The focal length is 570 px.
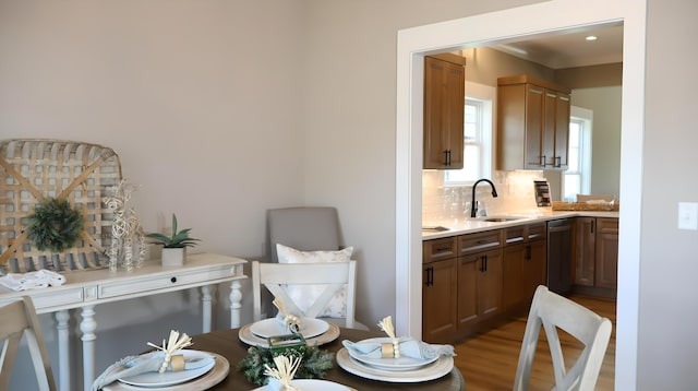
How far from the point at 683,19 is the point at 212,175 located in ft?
8.55

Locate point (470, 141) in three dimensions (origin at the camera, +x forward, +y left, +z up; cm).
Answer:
(565, -120, 53)

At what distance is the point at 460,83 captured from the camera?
4801mm

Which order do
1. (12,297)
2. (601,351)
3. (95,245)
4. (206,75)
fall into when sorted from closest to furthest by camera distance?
(601,351), (12,297), (95,245), (206,75)

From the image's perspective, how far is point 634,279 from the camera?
261cm

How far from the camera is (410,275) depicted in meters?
3.52

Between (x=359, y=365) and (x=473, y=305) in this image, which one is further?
(x=473, y=305)

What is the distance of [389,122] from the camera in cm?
357

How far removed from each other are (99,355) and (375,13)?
2549 mm

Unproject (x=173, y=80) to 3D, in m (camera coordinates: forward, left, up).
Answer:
(3.32, 1.02, 0.67)

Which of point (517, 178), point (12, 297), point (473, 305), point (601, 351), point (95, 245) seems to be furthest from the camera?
point (517, 178)

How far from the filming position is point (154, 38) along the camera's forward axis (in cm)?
321

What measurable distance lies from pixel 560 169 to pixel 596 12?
159 inches

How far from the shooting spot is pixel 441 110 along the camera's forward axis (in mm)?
4598

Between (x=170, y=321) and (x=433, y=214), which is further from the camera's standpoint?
(x=433, y=214)

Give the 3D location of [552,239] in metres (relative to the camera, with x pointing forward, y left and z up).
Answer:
(5.66, -2.02, -0.44)

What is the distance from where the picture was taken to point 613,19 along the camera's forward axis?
2.65 m

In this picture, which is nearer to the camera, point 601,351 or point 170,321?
point 601,351

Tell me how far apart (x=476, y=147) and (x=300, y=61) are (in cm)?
236

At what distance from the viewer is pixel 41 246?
2.61 meters

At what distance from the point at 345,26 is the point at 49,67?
1823 millimetres

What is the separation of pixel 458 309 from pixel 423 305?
19.7 inches

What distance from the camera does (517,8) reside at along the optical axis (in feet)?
9.75
